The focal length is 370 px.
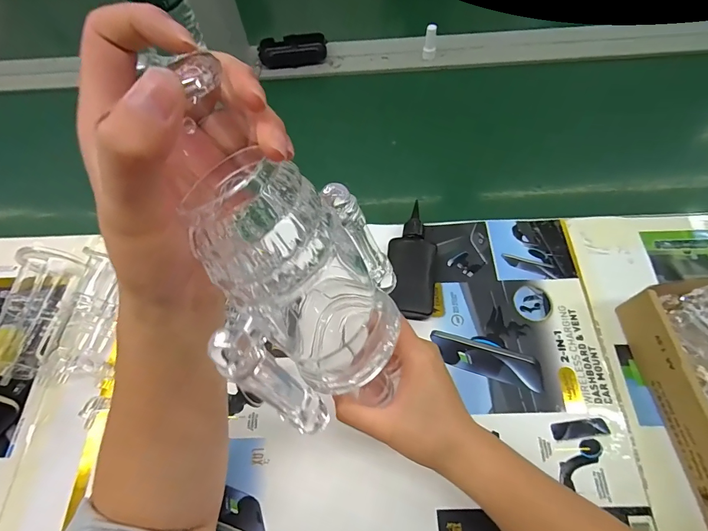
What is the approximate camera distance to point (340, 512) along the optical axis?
33.2 cm

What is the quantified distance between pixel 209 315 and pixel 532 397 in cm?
32.0

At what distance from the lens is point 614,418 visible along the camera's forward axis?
352 mm

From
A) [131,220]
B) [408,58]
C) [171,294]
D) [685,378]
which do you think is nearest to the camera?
[131,220]

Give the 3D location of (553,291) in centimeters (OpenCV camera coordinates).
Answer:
(22.2, 2.9, 41.2)

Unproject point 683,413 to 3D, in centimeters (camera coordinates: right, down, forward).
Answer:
(28.7, 12.9, 32.3)

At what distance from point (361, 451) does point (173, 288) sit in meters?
0.26

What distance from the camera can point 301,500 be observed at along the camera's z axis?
1.104ft

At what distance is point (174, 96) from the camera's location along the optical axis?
116mm

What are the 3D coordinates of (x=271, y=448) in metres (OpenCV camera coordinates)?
(-0.078, 0.175, 0.353)

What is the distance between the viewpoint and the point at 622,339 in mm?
384

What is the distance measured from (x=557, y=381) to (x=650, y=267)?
0.592ft

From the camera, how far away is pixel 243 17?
4.653 ft

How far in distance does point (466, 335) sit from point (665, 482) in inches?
8.05

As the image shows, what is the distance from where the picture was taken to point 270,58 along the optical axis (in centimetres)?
61.8

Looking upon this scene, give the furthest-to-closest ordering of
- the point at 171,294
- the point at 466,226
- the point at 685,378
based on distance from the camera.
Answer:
the point at 466,226 > the point at 685,378 > the point at 171,294

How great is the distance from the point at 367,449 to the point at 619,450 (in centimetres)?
23.0

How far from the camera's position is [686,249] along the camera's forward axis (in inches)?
16.84

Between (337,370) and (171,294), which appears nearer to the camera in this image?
(171,294)

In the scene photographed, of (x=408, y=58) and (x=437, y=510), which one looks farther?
(x=408, y=58)

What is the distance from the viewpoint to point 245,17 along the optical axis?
4.712ft

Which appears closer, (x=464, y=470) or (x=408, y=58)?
(x=464, y=470)

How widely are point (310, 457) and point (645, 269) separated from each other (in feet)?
1.36
